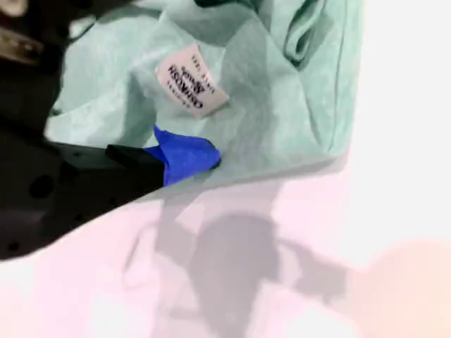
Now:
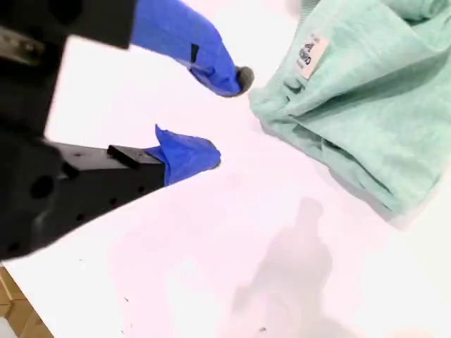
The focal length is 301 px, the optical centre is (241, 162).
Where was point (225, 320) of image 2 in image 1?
out of view
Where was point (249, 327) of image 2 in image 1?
out of view
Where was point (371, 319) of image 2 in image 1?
out of view
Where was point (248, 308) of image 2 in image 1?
out of view
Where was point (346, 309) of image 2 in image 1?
out of view
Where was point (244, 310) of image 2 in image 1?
out of view
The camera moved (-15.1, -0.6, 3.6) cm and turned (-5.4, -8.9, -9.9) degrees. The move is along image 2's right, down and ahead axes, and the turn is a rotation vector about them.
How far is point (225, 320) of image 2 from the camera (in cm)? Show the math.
Same point in image 1: out of view, so can't triangulate
Depth by eye ~ 21.7 cm
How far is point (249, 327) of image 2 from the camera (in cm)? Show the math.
Same point in image 1: out of view, so can't triangulate
Depth by eye ~ 20.4 cm
